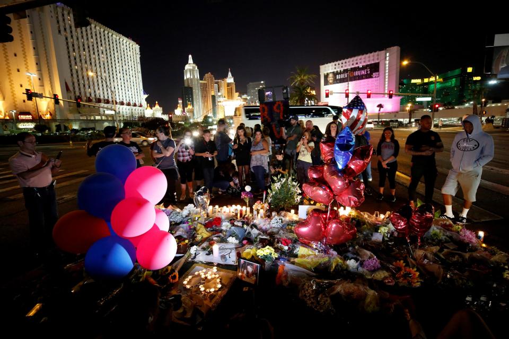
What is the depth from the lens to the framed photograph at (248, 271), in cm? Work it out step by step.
Edge pixels: (250, 260), (246, 282)
Real span across the line of sight ≈ 26.8 cm
Span in pixels = sqrt((250 - 246)^2 + (282 - 260)^2) = 22 px
Focal length ≈ 250 px
Distance from the camera = focal length * real span / span in pixels = 250 * 26.8 / 22 = 304.5 cm
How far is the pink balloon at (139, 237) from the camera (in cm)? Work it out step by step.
Edge pixels: (131, 243), (156, 224)
Real span across the line of sight ≈ 34.2 cm
Span in pixels = sqrt((156 - 131)^2 + (243 - 224)^2) = 31 px
Distance from the camera = focal length * real span / span in pixels = 250 * 34.2 / 31 = 275.8 cm
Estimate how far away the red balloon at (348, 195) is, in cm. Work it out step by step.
Edge pixels: (335, 197), (364, 197)
Real span across the line of sight ≈ 34.0 cm
Span in pixels = 364 - 335 = 29 px
Distance from the camera = focal length * real span / span in pixels = 250 * 34.0 / 29 = 293.1 cm
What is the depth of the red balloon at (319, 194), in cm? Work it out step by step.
Edge pixels: (302, 186), (333, 198)
Real span across the line of sight ≈ 40.6 cm
Span in pixels = sqrt((333 - 302)^2 + (198 - 186)^2) = 33 px
Distance from the camera = focal length * real span / span in pixels = 250 * 40.6 / 33 = 307.6 cm
